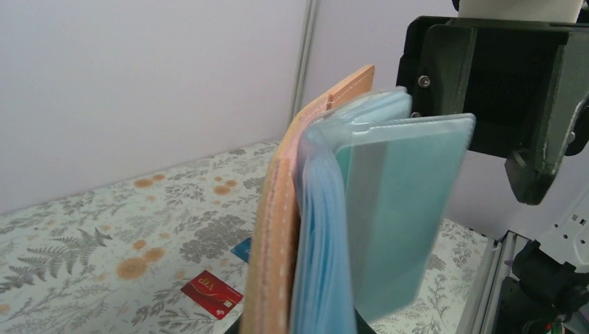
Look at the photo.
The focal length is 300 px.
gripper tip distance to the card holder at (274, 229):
3.6 centimeters
